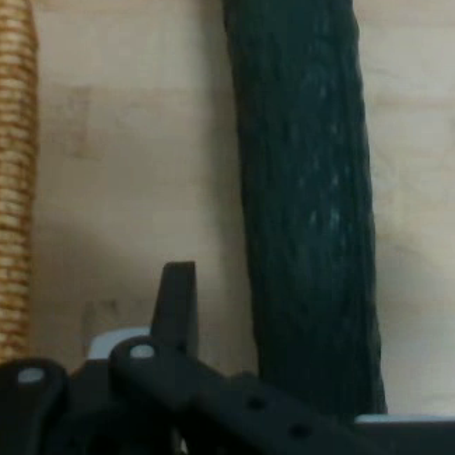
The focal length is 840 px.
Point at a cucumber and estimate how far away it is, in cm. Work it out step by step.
Position in the image: (290, 21)
Edge pixels: (238, 139), (364, 126)
Size in the image = sqrt((364 - 238)^2 + (139 - 126)^2) = 127 px
True size: about 3.6 cm
Distance from the camera = focal length * true size / size in the image = 840 * 3.6 / 127 = 23.8 cm
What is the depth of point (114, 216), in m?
0.26
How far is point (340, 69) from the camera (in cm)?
23.9
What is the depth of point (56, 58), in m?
0.27
